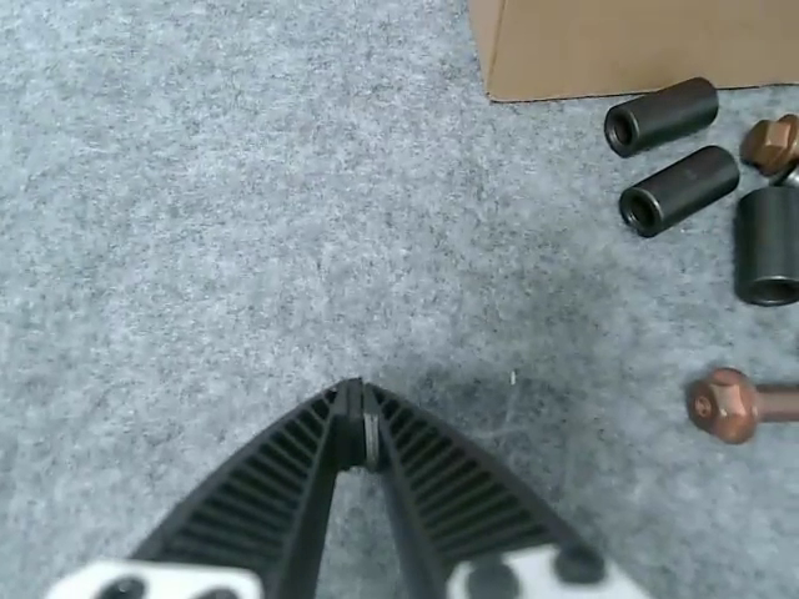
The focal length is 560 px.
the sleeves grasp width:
1.7 cm
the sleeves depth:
17.9 cm
